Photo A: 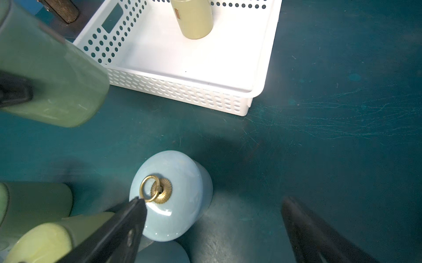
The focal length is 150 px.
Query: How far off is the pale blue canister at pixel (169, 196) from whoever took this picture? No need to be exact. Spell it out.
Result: Fifteen centimetres.
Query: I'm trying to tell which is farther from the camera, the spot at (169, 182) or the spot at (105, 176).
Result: The spot at (105, 176).
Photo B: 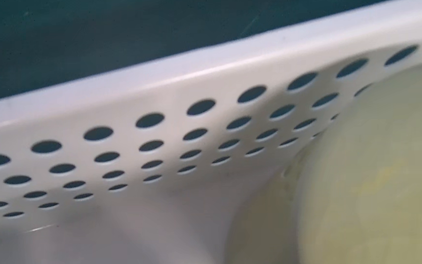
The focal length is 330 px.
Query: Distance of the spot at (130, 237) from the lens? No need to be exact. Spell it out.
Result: Fourteen centimetres.
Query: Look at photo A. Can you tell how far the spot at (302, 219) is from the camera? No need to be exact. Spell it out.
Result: Eight centimetres.
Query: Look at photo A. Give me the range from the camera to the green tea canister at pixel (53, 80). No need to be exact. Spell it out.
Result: Twelve centimetres.
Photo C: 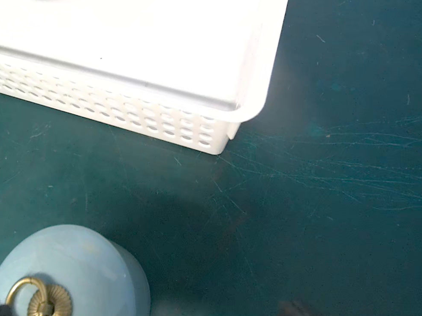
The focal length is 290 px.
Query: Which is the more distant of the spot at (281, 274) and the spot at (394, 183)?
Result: The spot at (394, 183).
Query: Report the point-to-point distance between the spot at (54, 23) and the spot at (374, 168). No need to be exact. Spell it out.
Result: Thirty-four centimetres.
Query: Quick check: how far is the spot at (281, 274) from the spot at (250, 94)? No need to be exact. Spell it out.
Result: Thirteen centimetres.
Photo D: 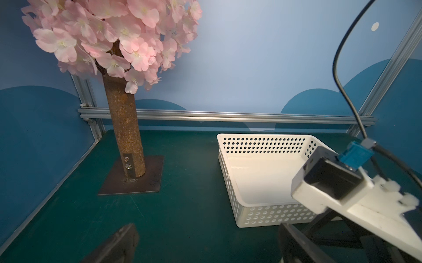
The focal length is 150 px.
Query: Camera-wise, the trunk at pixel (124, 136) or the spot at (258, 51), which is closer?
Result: The trunk at pixel (124, 136).
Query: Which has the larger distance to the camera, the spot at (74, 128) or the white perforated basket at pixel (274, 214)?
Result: The spot at (74, 128).
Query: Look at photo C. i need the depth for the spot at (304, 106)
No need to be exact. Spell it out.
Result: Thirty centimetres.
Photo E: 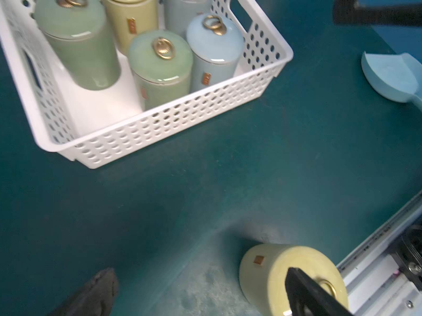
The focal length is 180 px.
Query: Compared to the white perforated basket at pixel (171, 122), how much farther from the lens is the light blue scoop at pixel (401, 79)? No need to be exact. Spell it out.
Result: Eighteen centimetres.
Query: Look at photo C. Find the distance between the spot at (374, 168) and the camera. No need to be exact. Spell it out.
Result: Twenty-eight centimetres.
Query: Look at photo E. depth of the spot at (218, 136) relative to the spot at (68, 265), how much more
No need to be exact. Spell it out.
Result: Ten centimetres.
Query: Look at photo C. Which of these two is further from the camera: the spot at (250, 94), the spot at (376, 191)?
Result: The spot at (376, 191).
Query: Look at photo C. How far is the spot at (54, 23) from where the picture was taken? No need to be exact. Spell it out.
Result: Thirty centimetres.
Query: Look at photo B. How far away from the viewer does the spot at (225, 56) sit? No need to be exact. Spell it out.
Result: Nine centimetres.
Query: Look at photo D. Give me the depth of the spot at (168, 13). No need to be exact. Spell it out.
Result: Twenty-four centimetres.
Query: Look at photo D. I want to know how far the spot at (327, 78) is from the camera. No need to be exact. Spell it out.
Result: Sixty centimetres.
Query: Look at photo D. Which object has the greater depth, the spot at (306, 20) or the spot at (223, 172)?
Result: The spot at (306, 20).
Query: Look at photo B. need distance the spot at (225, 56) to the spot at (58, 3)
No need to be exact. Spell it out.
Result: Thirteen centimetres.
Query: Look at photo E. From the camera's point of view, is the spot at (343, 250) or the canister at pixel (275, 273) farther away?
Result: The spot at (343, 250).
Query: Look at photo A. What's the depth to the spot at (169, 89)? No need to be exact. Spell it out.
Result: Twenty-six centimetres.
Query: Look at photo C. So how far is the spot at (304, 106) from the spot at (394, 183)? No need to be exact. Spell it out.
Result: Nine centimetres.
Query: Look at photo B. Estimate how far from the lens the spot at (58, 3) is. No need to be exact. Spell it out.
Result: Eighteen centimetres.
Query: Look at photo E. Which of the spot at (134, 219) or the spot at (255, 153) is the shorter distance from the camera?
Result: The spot at (134, 219).
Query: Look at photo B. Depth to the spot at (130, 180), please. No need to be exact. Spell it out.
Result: Twelve centimetres.
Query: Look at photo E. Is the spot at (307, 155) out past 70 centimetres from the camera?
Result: No.
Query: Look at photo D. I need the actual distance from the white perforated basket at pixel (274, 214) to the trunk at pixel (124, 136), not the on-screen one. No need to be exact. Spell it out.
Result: Thirty-four centimetres.
